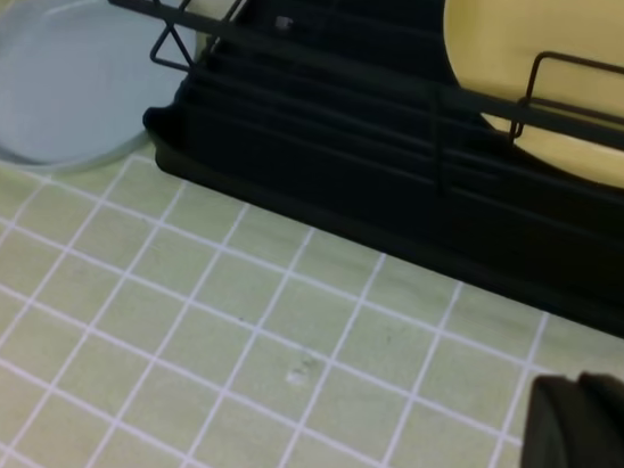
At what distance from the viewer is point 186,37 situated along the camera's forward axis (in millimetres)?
546

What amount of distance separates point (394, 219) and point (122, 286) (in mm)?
185

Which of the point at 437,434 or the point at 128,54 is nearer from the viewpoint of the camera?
the point at 437,434

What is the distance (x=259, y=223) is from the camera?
0.468m

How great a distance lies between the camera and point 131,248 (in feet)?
1.547

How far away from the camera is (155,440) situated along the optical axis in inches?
16.09

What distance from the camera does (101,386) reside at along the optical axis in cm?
42.9

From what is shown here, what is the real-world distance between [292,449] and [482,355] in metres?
0.122

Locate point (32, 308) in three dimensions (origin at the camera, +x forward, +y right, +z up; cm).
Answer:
(46.1, -18.7, -5.0)

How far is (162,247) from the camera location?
1.542ft

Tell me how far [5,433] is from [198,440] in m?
0.124

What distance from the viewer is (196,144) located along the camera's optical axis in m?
0.499

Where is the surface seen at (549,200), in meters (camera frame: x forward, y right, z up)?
(0.430, 0.145, 0.020)

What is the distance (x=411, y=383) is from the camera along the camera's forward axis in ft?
1.314

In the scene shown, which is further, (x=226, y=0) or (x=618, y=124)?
(x=226, y=0)

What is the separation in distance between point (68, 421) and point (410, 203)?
0.253 m

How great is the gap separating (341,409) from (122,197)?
219mm

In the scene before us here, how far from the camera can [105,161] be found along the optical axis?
504mm

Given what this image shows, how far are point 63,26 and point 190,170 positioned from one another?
0.196 m

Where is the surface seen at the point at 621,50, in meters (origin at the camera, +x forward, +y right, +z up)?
(0.374, 0.163, 0.096)

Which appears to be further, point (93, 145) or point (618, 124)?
point (93, 145)
